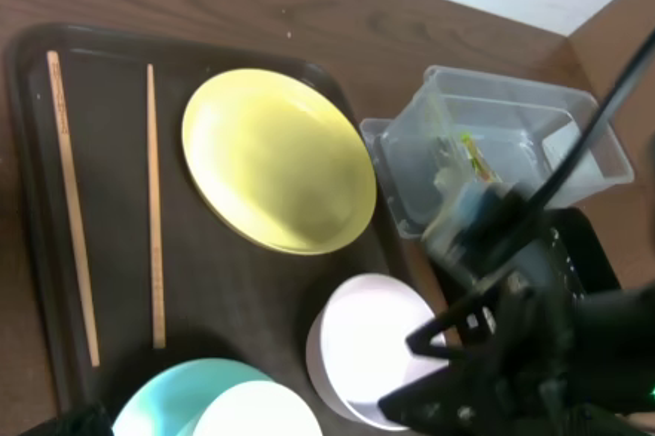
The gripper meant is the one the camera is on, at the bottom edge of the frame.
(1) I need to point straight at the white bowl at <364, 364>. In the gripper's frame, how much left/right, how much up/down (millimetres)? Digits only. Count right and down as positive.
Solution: [+25, +180]
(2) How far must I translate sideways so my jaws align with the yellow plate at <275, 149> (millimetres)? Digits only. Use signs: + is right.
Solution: -53
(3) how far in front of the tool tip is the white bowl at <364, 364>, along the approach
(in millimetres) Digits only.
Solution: 250
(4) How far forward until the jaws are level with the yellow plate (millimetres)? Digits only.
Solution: 367
